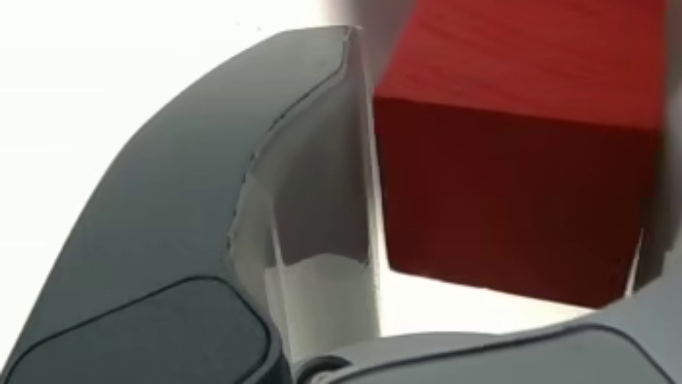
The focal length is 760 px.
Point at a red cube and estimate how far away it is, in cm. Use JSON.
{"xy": [525, 125], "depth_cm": 10.1}
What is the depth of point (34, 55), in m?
0.188
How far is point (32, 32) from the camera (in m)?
0.182
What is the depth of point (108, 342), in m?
0.070
